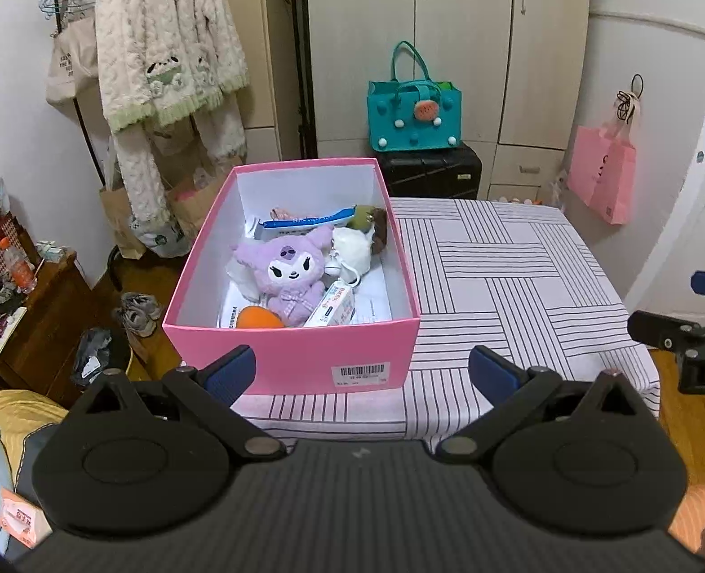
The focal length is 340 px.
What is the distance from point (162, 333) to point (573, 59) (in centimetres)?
192.2

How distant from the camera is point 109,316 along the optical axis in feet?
3.81

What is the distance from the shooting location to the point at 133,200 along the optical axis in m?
0.81

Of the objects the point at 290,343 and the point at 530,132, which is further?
the point at 530,132

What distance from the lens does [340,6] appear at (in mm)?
786

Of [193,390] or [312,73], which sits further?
[312,73]

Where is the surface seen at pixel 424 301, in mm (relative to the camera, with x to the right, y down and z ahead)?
(87, 18, 399)

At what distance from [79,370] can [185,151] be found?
3.187 feet

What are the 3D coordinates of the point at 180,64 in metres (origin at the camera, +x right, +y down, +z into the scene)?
(-0.487, -0.611, 0.693)

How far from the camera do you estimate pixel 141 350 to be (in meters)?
1.06

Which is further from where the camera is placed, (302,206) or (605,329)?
(302,206)

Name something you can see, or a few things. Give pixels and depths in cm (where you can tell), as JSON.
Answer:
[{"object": "brown-and-green plush", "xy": [373, 222]}, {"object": "orange ball", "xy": [259, 318], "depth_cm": 33.9}, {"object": "purple plush doll", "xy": [290, 273], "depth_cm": 33.6}, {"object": "white soft toy", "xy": [352, 251], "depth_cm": 37.5}, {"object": "blue-edged packet", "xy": [306, 222]}, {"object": "pink box", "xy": [291, 357], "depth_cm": 26.1}]

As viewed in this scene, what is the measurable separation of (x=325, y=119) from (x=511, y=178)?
0.80 meters

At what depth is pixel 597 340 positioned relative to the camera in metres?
0.34

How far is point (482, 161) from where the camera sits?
1.20m

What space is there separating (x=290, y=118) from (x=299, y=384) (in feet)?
4.18

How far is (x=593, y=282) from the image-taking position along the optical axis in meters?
0.41

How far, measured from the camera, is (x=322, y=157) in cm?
118.3
